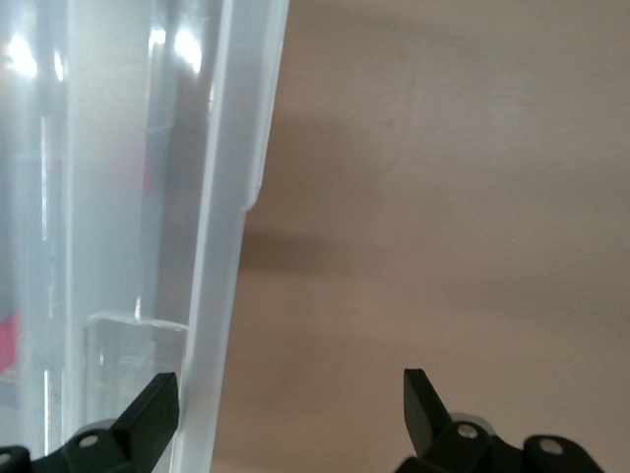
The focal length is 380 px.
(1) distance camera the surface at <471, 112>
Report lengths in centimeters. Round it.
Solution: Around 28 centimeters.
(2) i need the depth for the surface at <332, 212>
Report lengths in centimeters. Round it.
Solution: About 30 centimeters from the camera.
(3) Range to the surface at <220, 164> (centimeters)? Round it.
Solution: Somewhere near 16 centimeters.
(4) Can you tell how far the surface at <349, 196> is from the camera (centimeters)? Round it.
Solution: It's 30 centimeters away.
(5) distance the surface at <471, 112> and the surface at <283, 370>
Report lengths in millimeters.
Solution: That's roughly 264 millimeters.
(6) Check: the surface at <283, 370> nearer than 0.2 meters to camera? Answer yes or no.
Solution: No
